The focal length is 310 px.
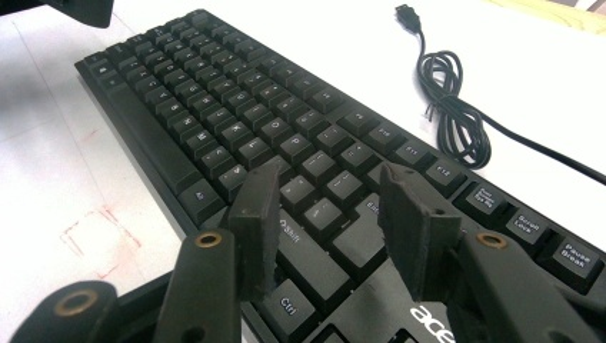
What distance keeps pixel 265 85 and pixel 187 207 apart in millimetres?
101

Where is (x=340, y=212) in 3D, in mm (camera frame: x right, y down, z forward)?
(18, 19, 145)

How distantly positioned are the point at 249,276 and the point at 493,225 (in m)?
0.117

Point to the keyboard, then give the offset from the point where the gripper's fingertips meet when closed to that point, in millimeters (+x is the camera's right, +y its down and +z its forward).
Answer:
(216, 93), offset (-67, -59, 99)

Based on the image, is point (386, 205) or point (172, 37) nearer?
point (386, 205)

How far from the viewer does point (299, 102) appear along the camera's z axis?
0.196m

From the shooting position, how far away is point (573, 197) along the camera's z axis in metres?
0.167

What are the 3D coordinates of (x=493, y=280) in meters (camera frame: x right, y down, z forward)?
(0.034, 0.020, 0.055)

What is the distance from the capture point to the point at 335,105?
0.194m

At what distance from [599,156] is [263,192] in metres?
0.214

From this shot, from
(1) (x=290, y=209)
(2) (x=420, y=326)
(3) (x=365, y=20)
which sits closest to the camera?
(2) (x=420, y=326)

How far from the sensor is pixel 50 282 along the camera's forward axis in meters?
0.153

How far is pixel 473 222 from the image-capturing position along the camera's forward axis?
13.8cm

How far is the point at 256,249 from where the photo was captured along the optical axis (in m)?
0.073

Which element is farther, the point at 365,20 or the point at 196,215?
the point at 365,20

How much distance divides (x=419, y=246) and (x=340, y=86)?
0.616 feet

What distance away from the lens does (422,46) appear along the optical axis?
0.873 ft

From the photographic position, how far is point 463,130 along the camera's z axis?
0.637 ft
